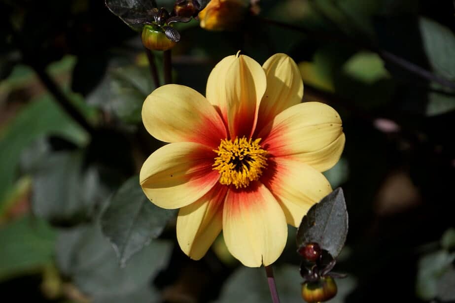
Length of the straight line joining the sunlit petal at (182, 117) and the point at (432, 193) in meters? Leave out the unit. 0.189
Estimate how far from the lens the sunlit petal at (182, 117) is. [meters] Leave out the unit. 0.312
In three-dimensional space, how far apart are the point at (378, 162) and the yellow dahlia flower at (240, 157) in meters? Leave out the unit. 0.183
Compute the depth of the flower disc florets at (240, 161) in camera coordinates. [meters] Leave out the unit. 0.322
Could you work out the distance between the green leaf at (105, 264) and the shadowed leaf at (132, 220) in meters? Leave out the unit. 0.143
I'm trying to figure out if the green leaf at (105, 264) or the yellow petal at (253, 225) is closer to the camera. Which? yellow petal
